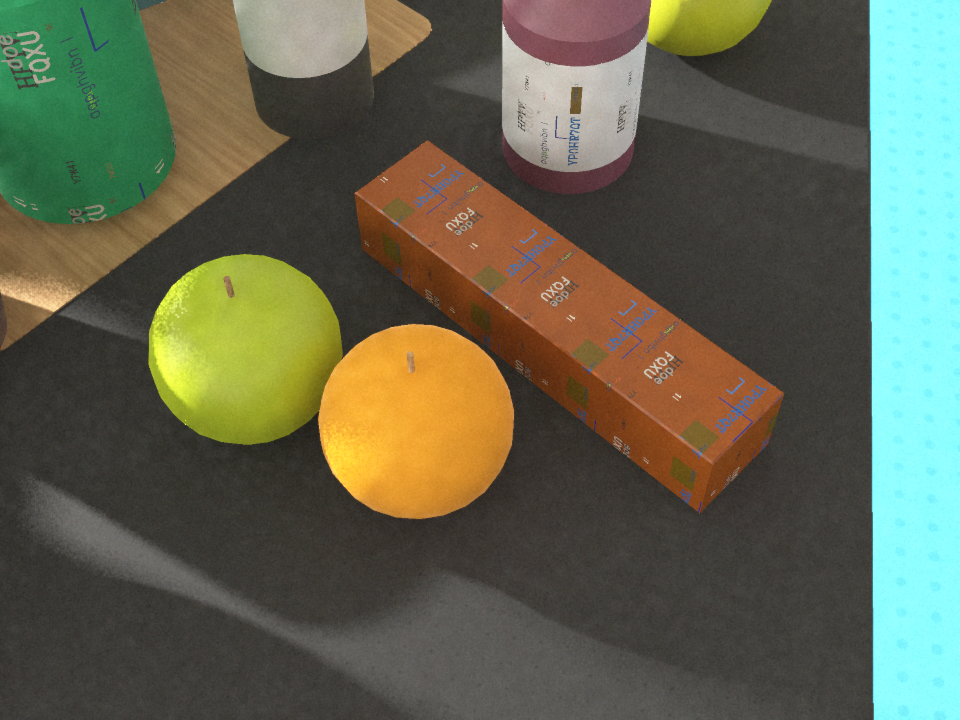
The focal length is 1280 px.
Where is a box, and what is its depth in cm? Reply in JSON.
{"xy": [569, 324], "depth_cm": 51.5}
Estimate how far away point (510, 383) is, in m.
0.547
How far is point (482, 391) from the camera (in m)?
0.472
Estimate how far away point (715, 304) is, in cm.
57.0
